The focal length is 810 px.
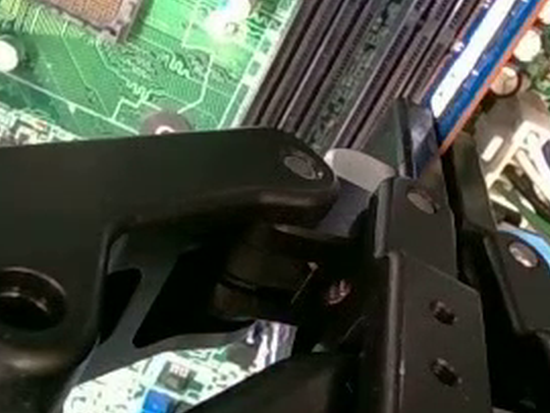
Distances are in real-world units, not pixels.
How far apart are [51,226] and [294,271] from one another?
0.04 metres

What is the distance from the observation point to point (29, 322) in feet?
0.25

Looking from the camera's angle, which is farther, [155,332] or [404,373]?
[155,332]

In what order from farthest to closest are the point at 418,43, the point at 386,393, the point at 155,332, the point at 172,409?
1. the point at 172,409
2. the point at 418,43
3. the point at 155,332
4. the point at 386,393

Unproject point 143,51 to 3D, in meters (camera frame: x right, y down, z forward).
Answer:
(-0.028, -0.034, 0.181)

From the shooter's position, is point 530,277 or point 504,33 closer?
point 530,277

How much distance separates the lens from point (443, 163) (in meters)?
0.14

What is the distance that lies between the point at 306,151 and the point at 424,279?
0.096ft

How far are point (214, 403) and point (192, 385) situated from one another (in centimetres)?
15.5

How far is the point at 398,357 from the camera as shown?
8.1 centimetres

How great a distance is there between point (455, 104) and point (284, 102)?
0.04 m

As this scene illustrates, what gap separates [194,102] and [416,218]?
0.09m

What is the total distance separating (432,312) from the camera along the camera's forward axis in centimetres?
9.1

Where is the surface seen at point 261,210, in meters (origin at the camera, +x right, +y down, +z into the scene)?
(-0.001, 0.000, 0.103)

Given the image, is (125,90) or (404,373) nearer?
(404,373)

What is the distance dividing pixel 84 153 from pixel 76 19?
9.3 centimetres

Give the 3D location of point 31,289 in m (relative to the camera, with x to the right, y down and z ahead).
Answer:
(-0.022, 0.008, 0.077)

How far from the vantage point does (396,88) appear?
0.17 meters

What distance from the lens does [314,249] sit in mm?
109

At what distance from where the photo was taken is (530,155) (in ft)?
0.51

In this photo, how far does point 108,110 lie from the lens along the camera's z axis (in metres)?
0.19

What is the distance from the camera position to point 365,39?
17.0 cm

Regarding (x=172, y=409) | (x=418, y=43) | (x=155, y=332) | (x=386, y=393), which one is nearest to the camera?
(x=386, y=393)
